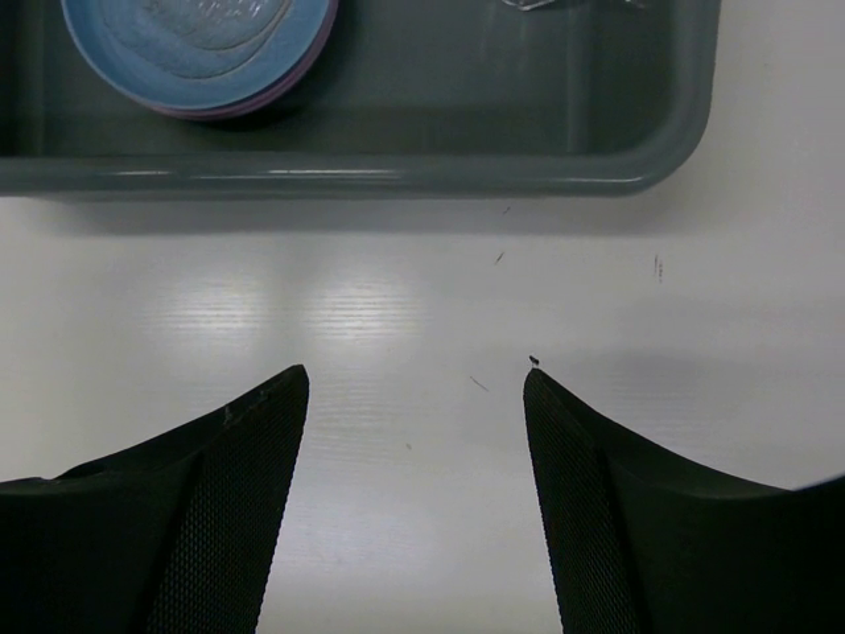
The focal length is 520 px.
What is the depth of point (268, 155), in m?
0.266
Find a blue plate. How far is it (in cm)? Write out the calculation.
Position in the image: (172, 53)
Edges: (85, 55), (303, 55)
Span in the image = 303 - 85 = 218 px
True span ~ 15.5 cm
Depth = focal length * true span / span in the image = 520 * 15.5 / 218 = 37.0 cm
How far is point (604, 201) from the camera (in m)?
0.390
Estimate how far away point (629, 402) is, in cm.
38.6
